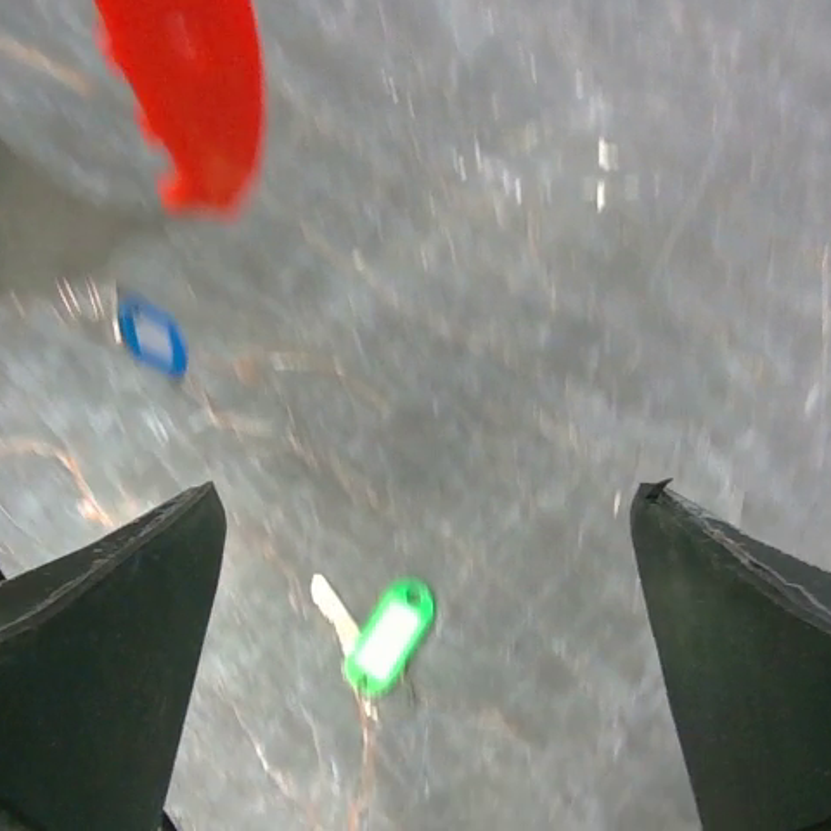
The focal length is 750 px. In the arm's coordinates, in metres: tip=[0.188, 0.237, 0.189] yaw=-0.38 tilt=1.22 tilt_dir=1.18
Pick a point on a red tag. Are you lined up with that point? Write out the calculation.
Red tag: pixel (180, 42)
Spot straight below the gripper: (420, 593)
Gap right in the picture ≈ -0.043 m
Gap up in the picture ≈ 0.072 m
Picture right, in the arm's axes = (cos(yaw), sin(yaw)) = (cos(-0.38), sin(-0.38)) = (0.929, -0.371)
Picture up, in the arm's axes = (-sin(yaw), cos(yaw)) = (0.371, 0.929)
Move = gap right · picture right + gap up · picture up = -0.043 · (0.929, -0.371) + 0.072 · (0.371, 0.929) = (-0.013, 0.083) m
Target = tip + move = (0.188, 0.237) + (-0.013, 0.083) = (0.175, 0.320) m
Length of the move = √((-0.013)² + 0.083²) = 0.084 m
Lined up (within 0.02 m)? 0.084 ≥ 0.02, so no
